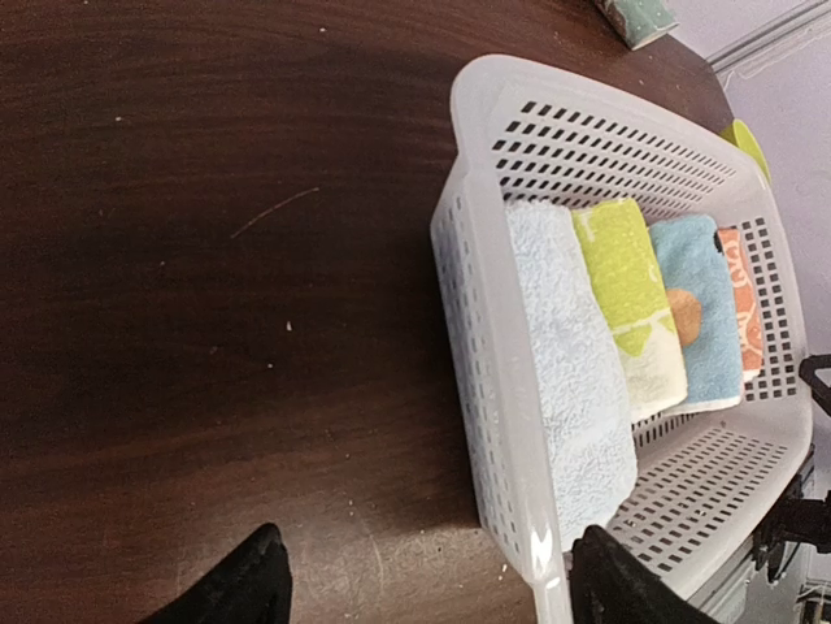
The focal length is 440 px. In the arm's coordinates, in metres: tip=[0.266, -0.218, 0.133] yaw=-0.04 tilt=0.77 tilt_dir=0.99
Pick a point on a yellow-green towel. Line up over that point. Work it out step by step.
Yellow-green towel: at (613, 234)
Spot straight below the gripper: (317, 480)
Error right in the image: about 0.147 m
Error up in the image: about 0.134 m
Image right, in the arm's axes = (cos(yaw), sin(yaw)) = (cos(-0.04), sin(-0.04)) = (0.999, -0.040)
Image up, in the arm's axes = (-sin(yaw), cos(yaw)) = (0.040, 0.999)
Move = error right * image right + error up * image up = 0.147 * (0.999, -0.040) + 0.134 * (0.040, 0.999) = (0.152, 0.128) m
Goal = tip + move = (0.266, -0.218) + (0.152, 0.128) = (0.418, -0.090) m
Distance to move = sqrt(0.152^2 + 0.128^2) = 0.199 m
Lined up to begin with (within 0.02 m)? 0.199 >= 0.02, so no
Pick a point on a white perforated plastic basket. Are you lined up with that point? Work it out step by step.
White perforated plastic basket: at (549, 133)
Spot straight below the gripper: (317, 480)
Error right in the image: about 0.089 m
Error up in the image: about 0.173 m
Image right, in the arm's axes = (cos(yaw), sin(yaw)) = (cos(-0.04), sin(-0.04)) = (0.999, -0.040)
Image up, in the arm's axes = (-sin(yaw), cos(yaw)) = (0.040, 0.999)
Move = error right * image right + error up * image up = 0.089 * (0.999, -0.040) + 0.173 * (0.040, 0.999) = (0.096, 0.169) m
Goal = tip + move = (0.266, -0.218) + (0.096, 0.169) = (0.362, -0.049) m
Distance to move = sqrt(0.096^2 + 0.169^2) = 0.194 m
Lined up (within 0.02 m)? 0.194 >= 0.02, so no
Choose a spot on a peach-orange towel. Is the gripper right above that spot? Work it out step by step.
Peach-orange towel: at (731, 239)
Spot straight below the gripper: (317, 480)
Error right in the image: about 0.297 m
Error up in the image: about 0.164 m
Image right, in the arm's axes = (cos(yaw), sin(yaw)) = (cos(-0.04), sin(-0.04)) = (0.999, -0.040)
Image up, in the arm's axes = (-sin(yaw), cos(yaw)) = (0.040, 0.999)
Move = error right * image right + error up * image up = 0.297 * (0.999, -0.040) + 0.164 * (0.040, 0.999) = (0.303, 0.152) m
Goal = tip + move = (0.266, -0.218) + (0.303, 0.152) = (0.569, -0.066) m
Distance to move = sqrt(0.303^2 + 0.152^2) = 0.339 m
Lined up (within 0.02 m)? 0.339 >= 0.02, so no
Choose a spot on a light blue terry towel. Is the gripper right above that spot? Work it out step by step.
Light blue terry towel: at (688, 247)
Spot straight below the gripper: (317, 480)
Error right in the image: about 0.215 m
Error up in the image: about 0.138 m
Image right, in the arm's axes = (cos(yaw), sin(yaw)) = (cos(-0.04), sin(-0.04)) = (0.999, -0.040)
Image up, in the arm's axes = (-sin(yaw), cos(yaw)) = (0.040, 0.999)
Move = error right * image right + error up * image up = 0.215 * (0.999, -0.040) + 0.138 * (0.040, 0.999) = (0.220, 0.129) m
Goal = tip + move = (0.266, -0.218) + (0.220, 0.129) = (0.486, -0.089) m
Distance to move = sqrt(0.220^2 + 0.129^2) = 0.255 m
Lined up (within 0.02 m)? 0.255 >= 0.02, so no
